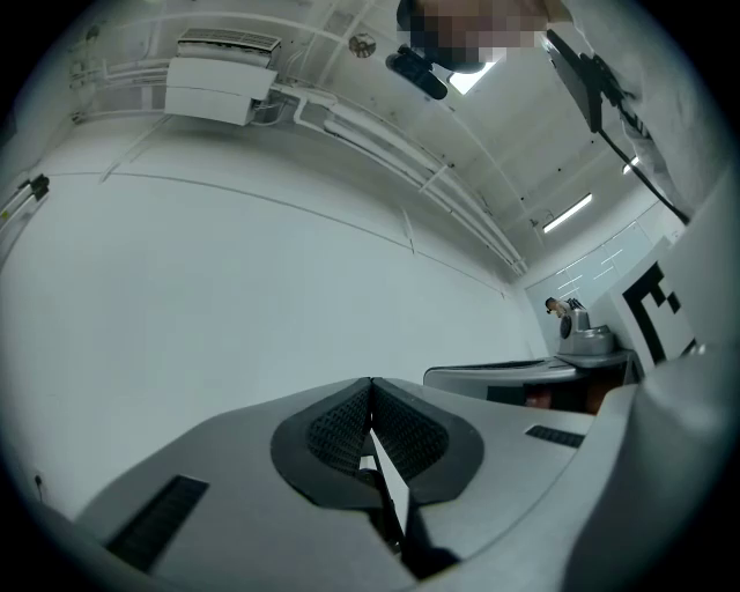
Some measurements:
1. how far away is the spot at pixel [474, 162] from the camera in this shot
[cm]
Maybe 194.5 cm.
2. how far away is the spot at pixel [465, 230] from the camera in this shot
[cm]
Maybe 272.1 cm.
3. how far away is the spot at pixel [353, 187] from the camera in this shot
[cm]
Maybe 143.9 cm.
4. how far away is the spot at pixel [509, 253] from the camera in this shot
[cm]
Maybe 242.7 cm.
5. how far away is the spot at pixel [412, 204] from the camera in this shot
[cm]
Maybe 196.1 cm.
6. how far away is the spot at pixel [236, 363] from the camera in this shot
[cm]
Maybe 51.7 cm.
